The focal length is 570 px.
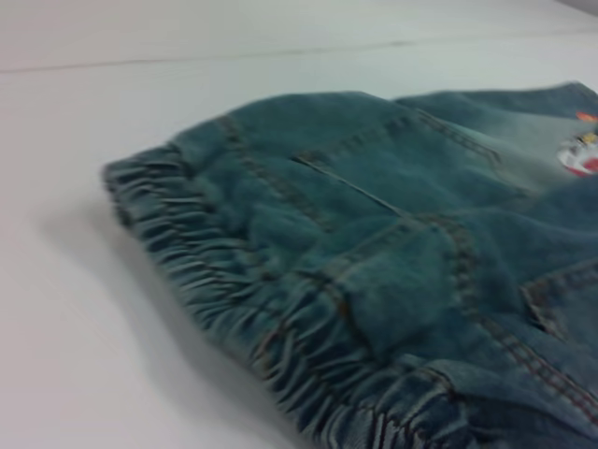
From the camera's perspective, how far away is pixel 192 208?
1.019 ft

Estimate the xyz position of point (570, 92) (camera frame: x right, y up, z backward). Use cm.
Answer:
(26.7, 13.0, -55.4)

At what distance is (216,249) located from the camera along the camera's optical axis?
0.952 feet

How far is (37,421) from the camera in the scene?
0.693 feet

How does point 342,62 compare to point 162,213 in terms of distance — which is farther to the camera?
point 342,62

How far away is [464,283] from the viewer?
262 millimetres

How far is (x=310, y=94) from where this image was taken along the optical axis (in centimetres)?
42.1

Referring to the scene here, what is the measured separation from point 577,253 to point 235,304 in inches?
7.15

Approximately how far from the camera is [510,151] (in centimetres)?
42.2

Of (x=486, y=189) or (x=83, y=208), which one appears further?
(x=486, y=189)

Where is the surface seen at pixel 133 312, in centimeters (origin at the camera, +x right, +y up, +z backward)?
(-7.3, -3.9, -26.0)

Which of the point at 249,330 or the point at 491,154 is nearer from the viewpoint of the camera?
the point at 249,330

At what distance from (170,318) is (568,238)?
210mm

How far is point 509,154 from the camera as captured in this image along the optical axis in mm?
418

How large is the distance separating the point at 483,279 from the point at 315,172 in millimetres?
135

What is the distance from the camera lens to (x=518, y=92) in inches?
20.80

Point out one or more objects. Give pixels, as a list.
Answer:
- waist band (234, 290)

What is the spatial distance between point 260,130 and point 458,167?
14.0 centimetres
